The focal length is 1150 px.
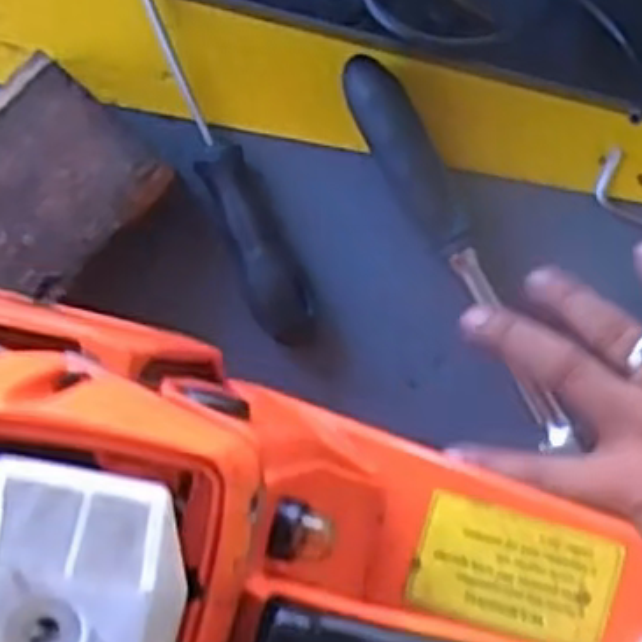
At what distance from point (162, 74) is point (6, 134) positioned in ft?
0.259

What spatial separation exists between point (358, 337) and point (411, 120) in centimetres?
10.5

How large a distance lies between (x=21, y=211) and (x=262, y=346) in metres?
0.122

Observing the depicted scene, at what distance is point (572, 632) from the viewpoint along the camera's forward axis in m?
0.434

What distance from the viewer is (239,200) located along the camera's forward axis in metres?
0.533

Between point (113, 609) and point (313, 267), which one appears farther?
point (313, 267)

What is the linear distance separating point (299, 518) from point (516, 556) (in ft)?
0.335

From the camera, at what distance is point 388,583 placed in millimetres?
450

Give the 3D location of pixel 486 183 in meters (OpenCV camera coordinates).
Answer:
(0.078, -0.065, 0.535)

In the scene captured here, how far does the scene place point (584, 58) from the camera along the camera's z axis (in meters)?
0.536

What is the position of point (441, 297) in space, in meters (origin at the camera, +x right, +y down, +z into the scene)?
(0.057, -0.011, 0.541)

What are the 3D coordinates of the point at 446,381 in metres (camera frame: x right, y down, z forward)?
(0.058, 0.028, 0.533)

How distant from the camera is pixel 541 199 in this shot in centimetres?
53.4

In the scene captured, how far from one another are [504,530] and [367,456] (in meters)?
0.060

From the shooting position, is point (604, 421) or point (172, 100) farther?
point (172, 100)

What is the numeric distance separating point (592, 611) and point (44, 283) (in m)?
0.270

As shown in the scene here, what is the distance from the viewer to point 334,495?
0.450m

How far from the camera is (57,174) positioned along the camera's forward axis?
525 millimetres

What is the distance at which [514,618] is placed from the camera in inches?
17.33

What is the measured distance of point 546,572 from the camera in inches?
17.30

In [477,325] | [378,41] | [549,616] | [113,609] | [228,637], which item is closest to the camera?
[113,609]

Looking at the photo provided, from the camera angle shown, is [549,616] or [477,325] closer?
[549,616]

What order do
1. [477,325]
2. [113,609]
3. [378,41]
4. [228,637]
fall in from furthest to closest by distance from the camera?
1. [378,41]
2. [477,325]
3. [228,637]
4. [113,609]
